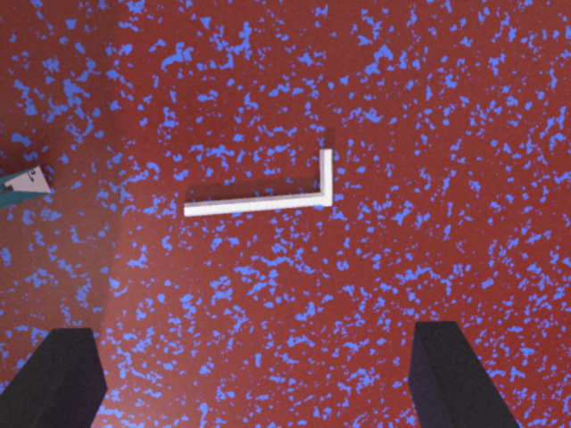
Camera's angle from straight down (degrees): 19
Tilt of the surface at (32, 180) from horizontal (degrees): 90
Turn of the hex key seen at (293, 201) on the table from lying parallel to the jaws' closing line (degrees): 0
